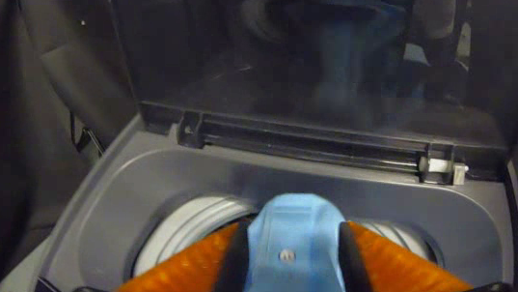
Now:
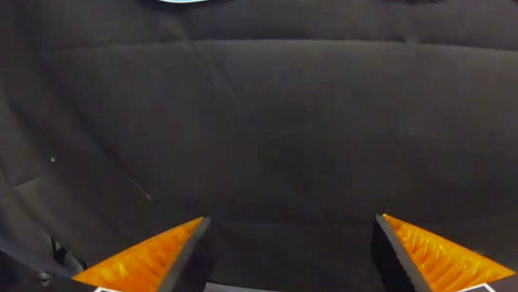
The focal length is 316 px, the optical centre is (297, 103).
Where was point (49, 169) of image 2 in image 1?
[78, 34]
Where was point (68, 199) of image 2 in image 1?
[92, 64]
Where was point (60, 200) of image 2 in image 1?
[84, 67]
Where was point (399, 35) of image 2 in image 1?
out of view
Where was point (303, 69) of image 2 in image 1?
out of view
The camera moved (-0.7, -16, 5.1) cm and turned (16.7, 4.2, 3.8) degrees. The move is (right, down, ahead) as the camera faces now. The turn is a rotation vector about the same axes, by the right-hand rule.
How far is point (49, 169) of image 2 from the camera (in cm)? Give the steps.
In image 1: (78, 34)
Lens distortion: too large to triangulate
Depth by eye ≈ 58.5 cm
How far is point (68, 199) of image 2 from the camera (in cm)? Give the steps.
In image 1: (92, 64)
Lens distortion: too large to triangulate
Depth by eye ≈ 61.6 cm
